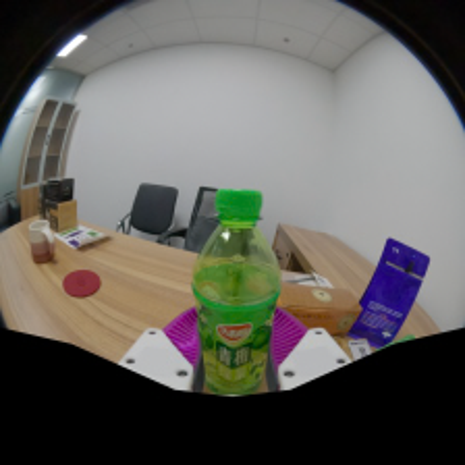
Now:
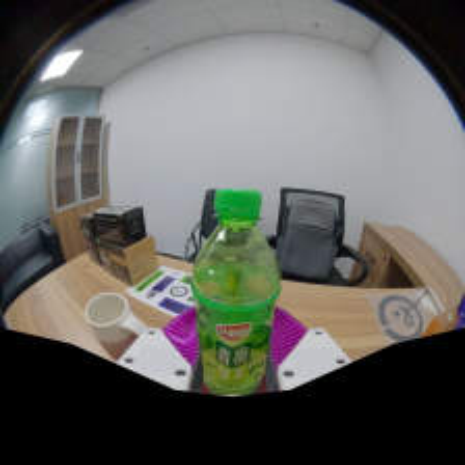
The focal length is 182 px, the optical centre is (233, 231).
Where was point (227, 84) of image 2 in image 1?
[181, 90]
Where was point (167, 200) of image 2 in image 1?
[108, 190]
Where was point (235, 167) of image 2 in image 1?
[169, 166]
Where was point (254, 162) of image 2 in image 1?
[185, 164]
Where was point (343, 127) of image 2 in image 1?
[276, 138]
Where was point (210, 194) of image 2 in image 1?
[144, 187]
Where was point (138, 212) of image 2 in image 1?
[70, 181]
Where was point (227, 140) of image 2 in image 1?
[167, 141]
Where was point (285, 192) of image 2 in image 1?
[203, 190]
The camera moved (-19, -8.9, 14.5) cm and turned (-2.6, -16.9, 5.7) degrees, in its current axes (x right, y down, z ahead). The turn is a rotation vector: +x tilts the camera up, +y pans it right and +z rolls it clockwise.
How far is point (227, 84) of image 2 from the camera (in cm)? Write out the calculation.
In image 1: (181, 90)
Lens distortion: too large to triangulate
Depth by eye ≈ 114.1 cm
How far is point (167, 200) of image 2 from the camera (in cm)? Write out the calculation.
In image 1: (108, 190)
Lens distortion: too large to triangulate
Depth by eye ≈ 166.0 cm
